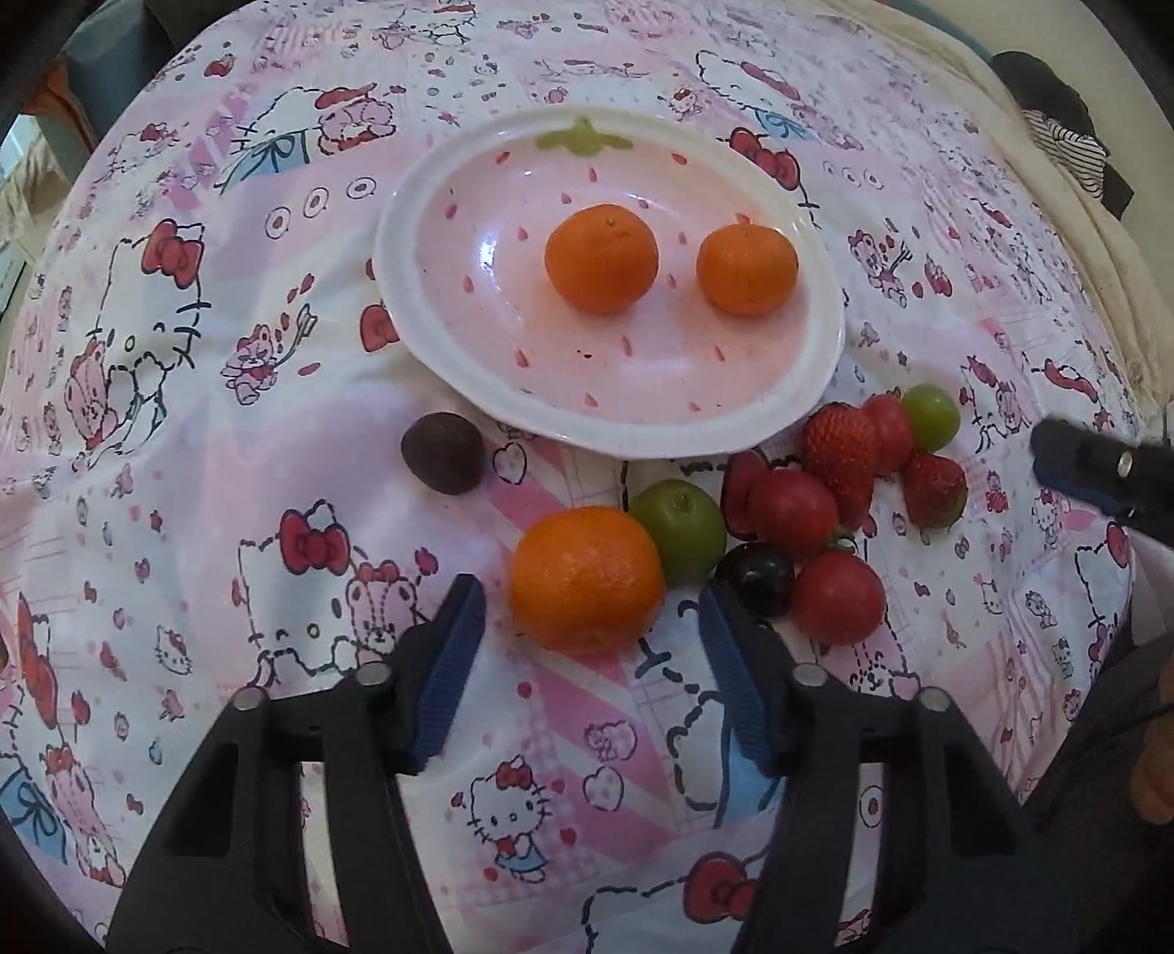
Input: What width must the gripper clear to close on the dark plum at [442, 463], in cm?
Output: approximately 2.7 cm
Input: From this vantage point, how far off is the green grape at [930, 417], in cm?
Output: approximately 15.8 cm
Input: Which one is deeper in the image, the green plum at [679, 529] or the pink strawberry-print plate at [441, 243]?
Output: the pink strawberry-print plate
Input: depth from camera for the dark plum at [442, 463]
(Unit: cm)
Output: approximately 12.6 cm
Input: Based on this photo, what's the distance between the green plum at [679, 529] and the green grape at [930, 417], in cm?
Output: approximately 13.4 cm
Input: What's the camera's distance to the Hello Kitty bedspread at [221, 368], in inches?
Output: approximately 5.3 in
